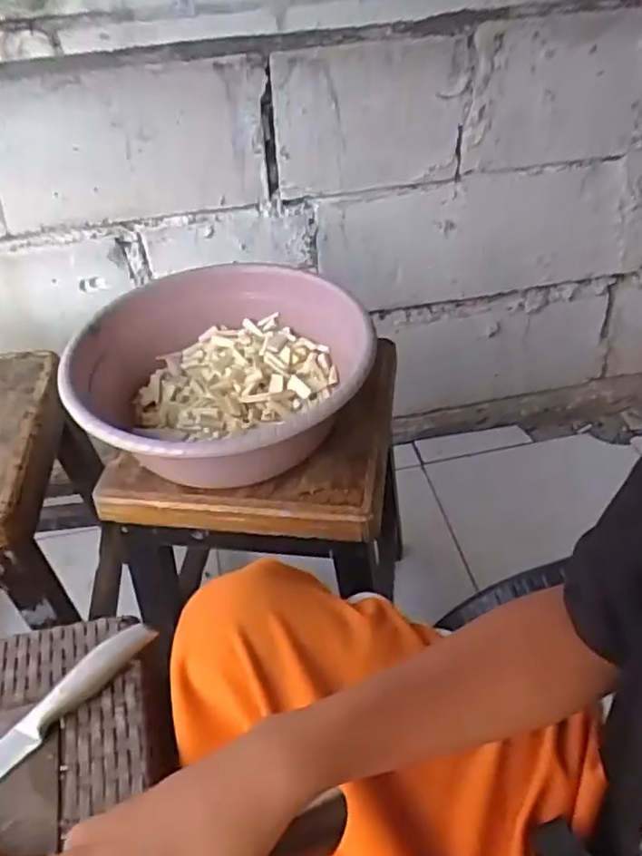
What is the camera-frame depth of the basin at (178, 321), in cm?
69.1
